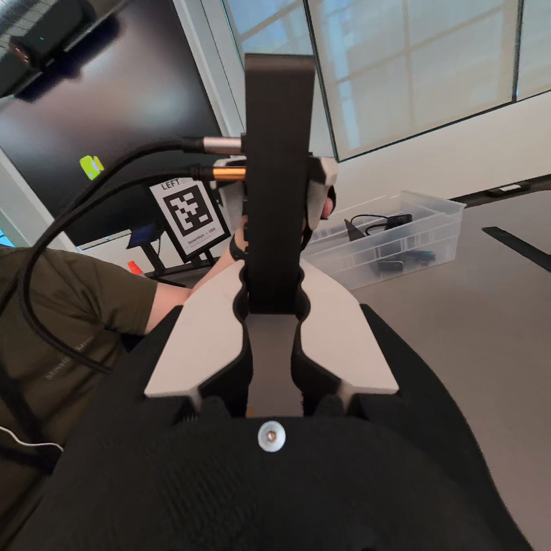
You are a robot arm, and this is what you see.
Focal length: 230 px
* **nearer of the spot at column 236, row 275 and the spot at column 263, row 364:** The spot at column 236, row 275.
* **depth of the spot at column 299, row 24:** 84 in.
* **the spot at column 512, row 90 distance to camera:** 80 in.
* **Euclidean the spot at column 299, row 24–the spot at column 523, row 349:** 119 in.
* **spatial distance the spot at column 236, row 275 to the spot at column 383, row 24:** 120 in.
